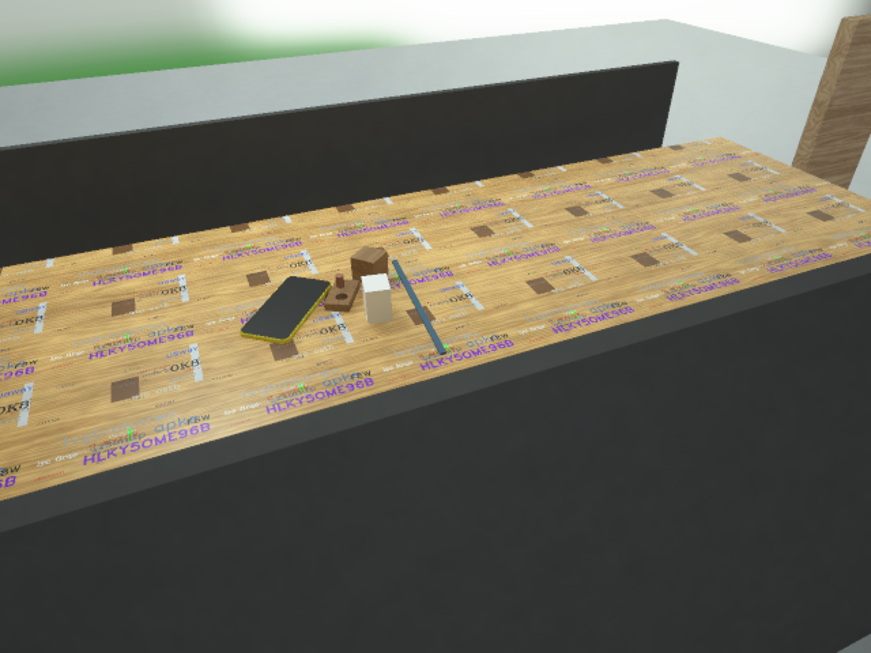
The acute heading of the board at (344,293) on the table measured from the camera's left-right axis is 83 deg.
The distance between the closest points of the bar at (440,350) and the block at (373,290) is 35 mm.
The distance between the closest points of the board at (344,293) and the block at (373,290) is 19 mm.
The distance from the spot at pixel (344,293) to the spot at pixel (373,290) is 86 mm.
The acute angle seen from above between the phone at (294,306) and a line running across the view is 74 deg.
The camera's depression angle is 36 deg.
